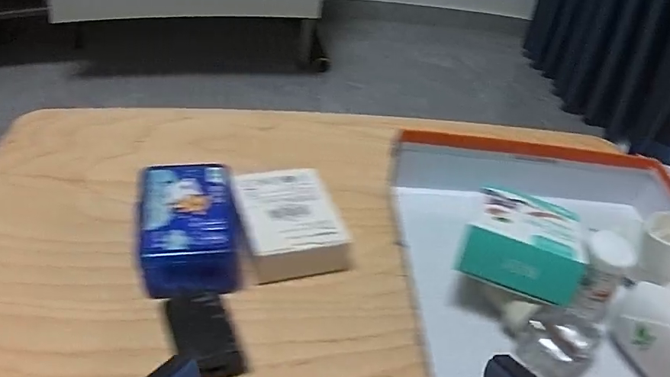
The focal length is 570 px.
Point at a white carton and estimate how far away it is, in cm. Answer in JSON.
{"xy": [296, 232], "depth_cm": 33.9}
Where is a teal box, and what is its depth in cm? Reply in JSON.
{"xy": [525, 246], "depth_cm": 29.9}
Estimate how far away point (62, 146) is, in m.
0.418
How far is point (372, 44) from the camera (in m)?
1.590
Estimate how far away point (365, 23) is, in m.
1.706
